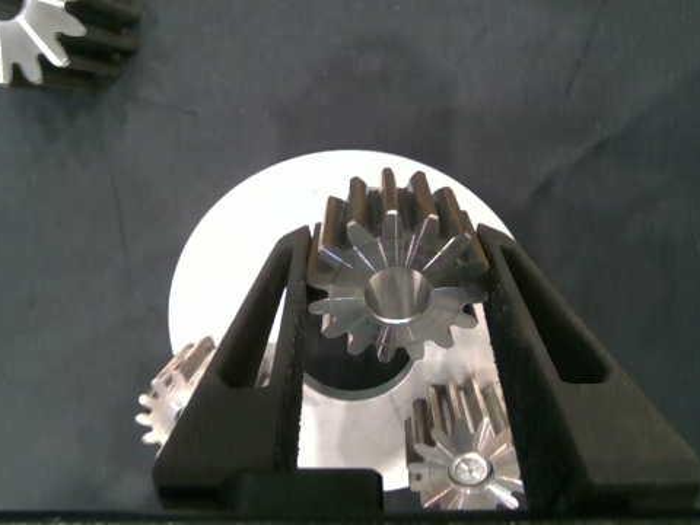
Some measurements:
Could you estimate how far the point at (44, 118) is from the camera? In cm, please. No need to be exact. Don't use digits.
seventeen centimetres
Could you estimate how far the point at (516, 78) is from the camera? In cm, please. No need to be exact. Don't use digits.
fifteen centimetres
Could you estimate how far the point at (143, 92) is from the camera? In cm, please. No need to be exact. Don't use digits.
sixteen centimetres
